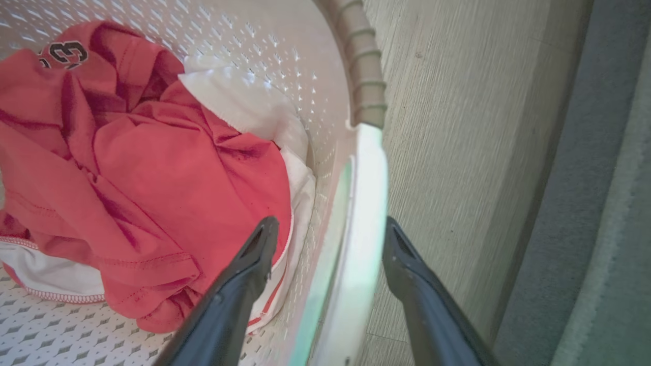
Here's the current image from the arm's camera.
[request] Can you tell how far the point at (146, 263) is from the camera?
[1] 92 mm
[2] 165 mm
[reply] [2] 165 mm
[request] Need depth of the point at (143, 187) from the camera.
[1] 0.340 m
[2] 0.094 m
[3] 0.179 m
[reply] [3] 0.179 m
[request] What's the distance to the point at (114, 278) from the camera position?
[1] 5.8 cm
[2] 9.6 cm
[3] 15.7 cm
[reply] [3] 15.7 cm
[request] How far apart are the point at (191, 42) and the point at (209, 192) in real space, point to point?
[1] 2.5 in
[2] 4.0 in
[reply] [2] 4.0 in
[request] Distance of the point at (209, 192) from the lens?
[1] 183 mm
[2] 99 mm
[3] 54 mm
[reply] [1] 183 mm
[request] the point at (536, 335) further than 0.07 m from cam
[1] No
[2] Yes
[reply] [2] Yes
